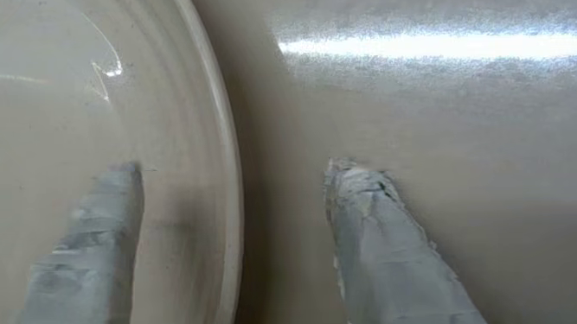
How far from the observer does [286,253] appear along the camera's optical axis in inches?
5.33

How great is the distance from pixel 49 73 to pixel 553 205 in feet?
0.413

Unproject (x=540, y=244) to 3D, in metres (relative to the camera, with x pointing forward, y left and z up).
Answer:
(0.119, -0.049, -0.017)

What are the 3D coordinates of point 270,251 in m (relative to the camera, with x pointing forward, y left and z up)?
(0.137, 0.005, -0.022)

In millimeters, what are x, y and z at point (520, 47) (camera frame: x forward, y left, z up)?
(121, -45, 22)

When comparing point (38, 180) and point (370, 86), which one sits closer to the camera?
point (370, 86)

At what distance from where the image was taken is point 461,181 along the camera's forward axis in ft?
0.405

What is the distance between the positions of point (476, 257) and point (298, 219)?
3.9 cm

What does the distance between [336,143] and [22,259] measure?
0.314 ft

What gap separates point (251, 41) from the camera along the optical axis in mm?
138

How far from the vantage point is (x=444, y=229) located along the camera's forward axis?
0.408ft

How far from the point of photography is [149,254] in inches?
5.43

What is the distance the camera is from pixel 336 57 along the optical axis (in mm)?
132

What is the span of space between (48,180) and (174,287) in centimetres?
5.0

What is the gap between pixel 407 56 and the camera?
0.127 m

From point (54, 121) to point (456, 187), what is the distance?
104 mm

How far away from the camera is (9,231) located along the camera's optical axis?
15.4cm

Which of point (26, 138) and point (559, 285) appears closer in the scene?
point (559, 285)

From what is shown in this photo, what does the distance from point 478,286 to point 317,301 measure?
35mm

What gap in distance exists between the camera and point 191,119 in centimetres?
13.4
